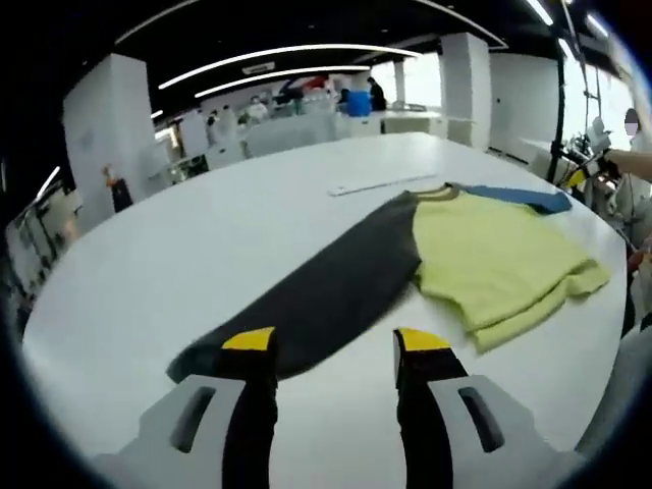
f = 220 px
The spot at pixel (162, 341) lies at roughly 7.7 in from the camera.
The spot at pixel (469, 193) lies at roughly 15.7 in from the camera.
The depth of the spot at pixel (184, 396) is 1.9 in.
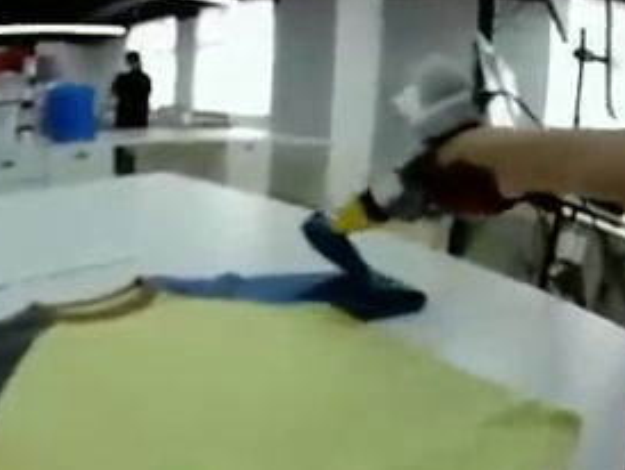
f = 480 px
The spot at pixel (286, 297) lies at roughly 19.4 in from the camera.
The spot at pixel (62, 334) lies at roughly 14.4 in from the camera.
The depth of the spot at pixel (502, 334) is 19.5 in.
